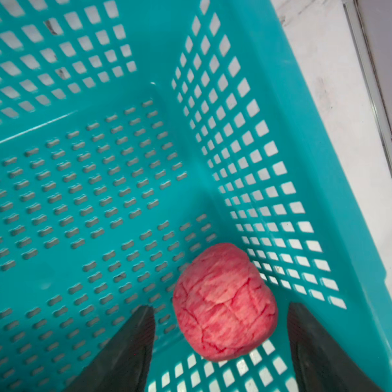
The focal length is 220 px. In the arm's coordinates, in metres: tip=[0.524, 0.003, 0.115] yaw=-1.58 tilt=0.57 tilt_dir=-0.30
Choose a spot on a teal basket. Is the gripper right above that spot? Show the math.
Teal basket: at (283, 101)
Where the gripper would land: (205, 283)
Offset right in the image ≈ 0.028 m
Offset up in the image ≈ 0.086 m
Image right, in the arm's axes = (cos(yaw), sin(yaw)) = (cos(-1.58), sin(-1.58)) = (-0.009, -1.000)
Image up, in the arm's axes = (-sin(yaw), cos(yaw)) = (1.000, -0.009)
Move = offset right × image right + offset up × image up = 0.028 × (-0.009, -1.000) + 0.086 × (1.000, -0.009) = (0.086, -0.029) m
Goal = tip + move = (0.524, 0.003) + (0.086, -0.029) = (0.610, -0.026) m
Length of the move = √(0.086² + (-0.029)²) = 0.091 m
Lined up (within 0.02 m)? 0.091 ≥ 0.02, so no
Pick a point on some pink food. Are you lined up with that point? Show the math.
Pink food: at (225, 318)
Where the gripper would land: (205, 283)
Offset right in the image ≈ 0.011 m
Offset up in the image ≈ -0.018 m
Image right, in the arm's axes = (cos(yaw), sin(yaw)) = (cos(-1.58), sin(-1.58)) = (-0.009, -1.000)
Image up, in the arm's axes = (-sin(yaw), cos(yaw)) = (1.000, -0.009)
Move = offset right × image right + offset up × image up = 0.011 × (-0.009, -1.000) + (-0.018) × (1.000, -0.009) = (-0.018, -0.011) m
Goal = tip + move = (0.524, 0.003) + (-0.018, -0.011) = (0.506, -0.008) m
Length of the move = √((-0.018)² + (-0.011)²) = 0.021 m
Lined up (within 0.02 m)? 0.021 ≥ 0.02, so no
